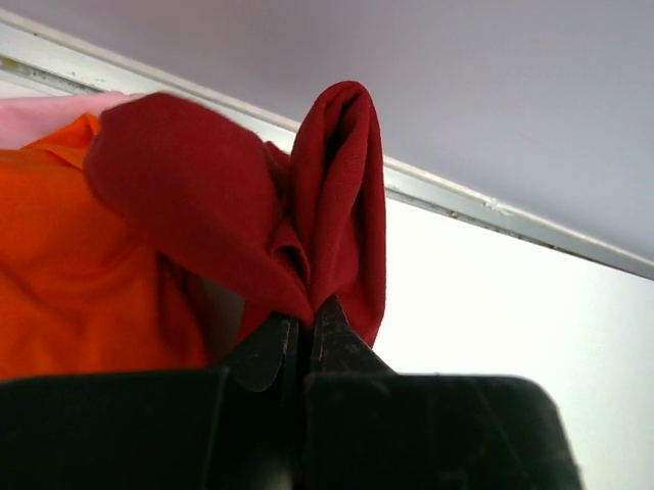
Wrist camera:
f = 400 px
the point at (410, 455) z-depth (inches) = 1.2
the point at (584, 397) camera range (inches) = 21.3
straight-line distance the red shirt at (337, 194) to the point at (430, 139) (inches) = 9.9
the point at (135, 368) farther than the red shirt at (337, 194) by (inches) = 3.0
